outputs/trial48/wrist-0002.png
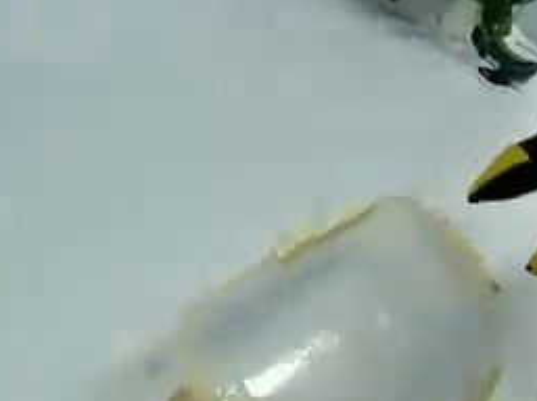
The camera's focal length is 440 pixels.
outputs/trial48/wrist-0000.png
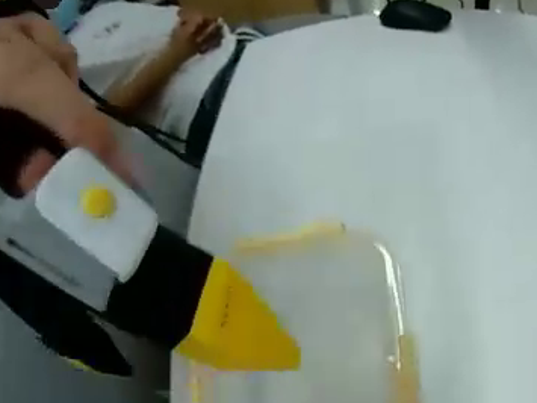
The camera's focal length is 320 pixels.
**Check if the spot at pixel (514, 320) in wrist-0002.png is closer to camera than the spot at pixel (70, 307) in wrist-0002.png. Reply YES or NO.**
NO.

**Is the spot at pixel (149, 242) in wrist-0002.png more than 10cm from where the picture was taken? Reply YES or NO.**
YES.

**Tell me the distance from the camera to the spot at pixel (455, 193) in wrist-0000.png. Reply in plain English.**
Roughly 21.8cm.

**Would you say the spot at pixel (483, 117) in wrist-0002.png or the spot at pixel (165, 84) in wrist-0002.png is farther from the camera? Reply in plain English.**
The spot at pixel (483, 117) in wrist-0002.png is more distant.

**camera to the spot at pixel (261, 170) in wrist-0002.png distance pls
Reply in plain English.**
Close to 30.3cm.

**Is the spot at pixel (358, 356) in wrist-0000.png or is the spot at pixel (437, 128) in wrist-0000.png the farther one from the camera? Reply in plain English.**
I think the spot at pixel (437, 128) in wrist-0000.png.

